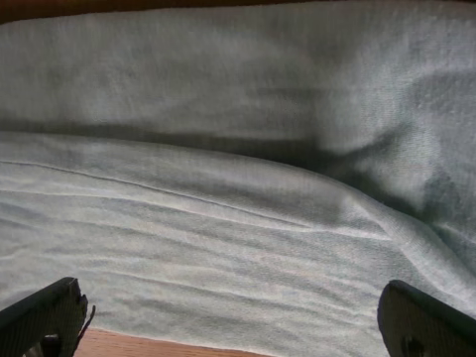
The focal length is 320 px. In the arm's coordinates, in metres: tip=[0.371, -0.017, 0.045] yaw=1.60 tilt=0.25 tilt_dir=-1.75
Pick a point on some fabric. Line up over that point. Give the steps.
Fabric: pixel (239, 162)
Where the gripper would land: (261, 212)
Error right in the picture ≈ -0.010 m
Error up in the picture ≈ 0.023 m
Picture right, in the arm's axes = (cos(yaw), sin(yaw)) = (cos(1.60), sin(1.60)) = (-0.029, 1.000)
Picture up, in the arm's axes = (-sin(yaw), cos(yaw)) = (-1.000, -0.029)
Move = error right × picture right + error up × picture up = -0.010 × (-0.029, 1.000) + 0.023 × (-1.000, -0.029) = (-0.023, -0.011) m
Target = tip + move = (0.371, -0.017) + (-0.023, -0.011) = (0.348, -0.028) m
Length of the move = √((-0.023)² + (-0.011)²) = 0.025 m
Lined up to begin with (within 0.02 m)? 0.025 ≥ 0.02, so no
